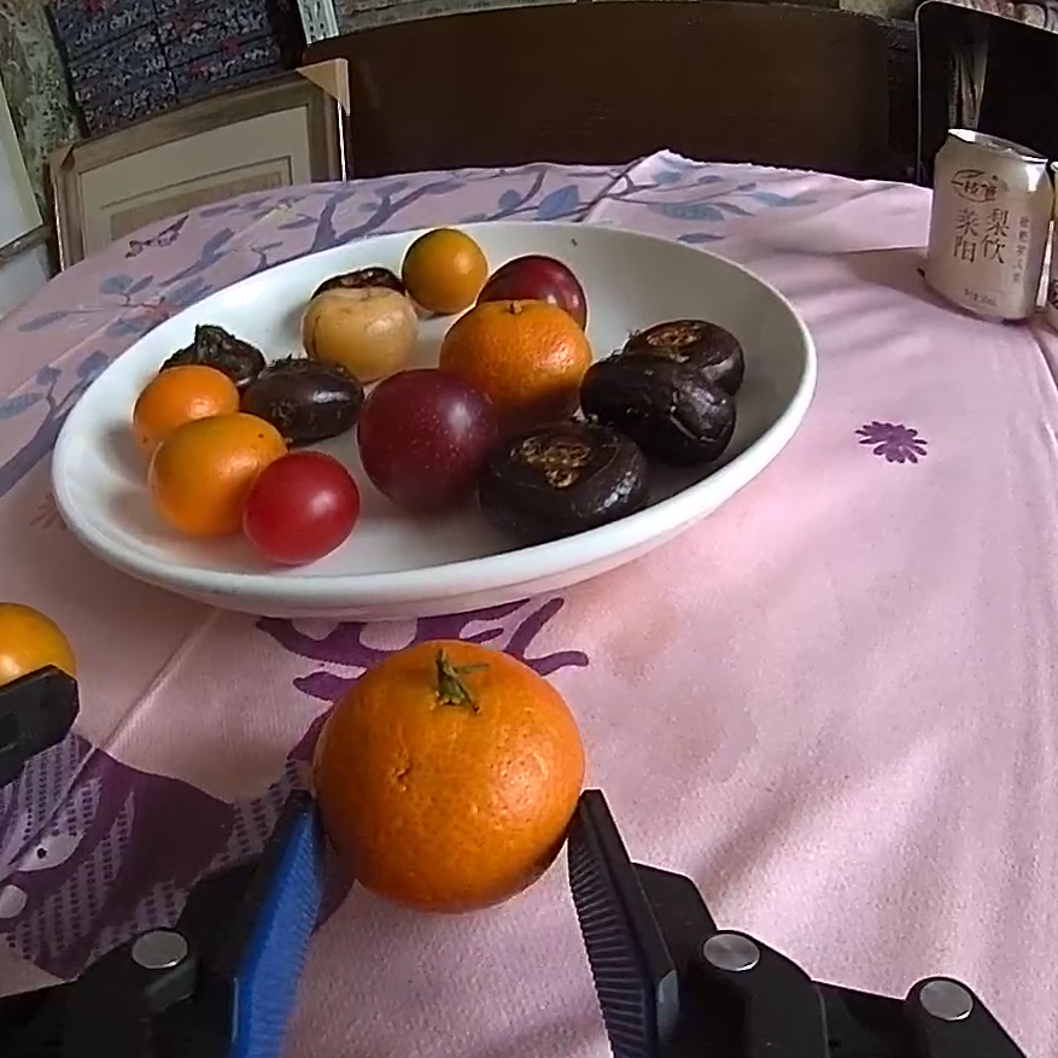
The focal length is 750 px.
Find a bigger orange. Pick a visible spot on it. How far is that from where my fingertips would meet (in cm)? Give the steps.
Where the fingertips would meet: at (455, 829), depth ≈ 12.9 cm
Bigger orange: at (446, 761), depth ≈ 10.5 cm
Forward = object depth - fingertip depth = 10.5 - 12.9 = -2.4 cm
Right of the fingertips ≈ -0.1 cm
Down from the fingertips ≈ -1.7 cm
Total distance = √(forward² + right² + down²) = √((-2.4)² + (-0.1)² + (-1.7)²) = 2.9 cm
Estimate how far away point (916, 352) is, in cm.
25.2
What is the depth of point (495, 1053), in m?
0.12
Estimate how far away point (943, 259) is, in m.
0.28
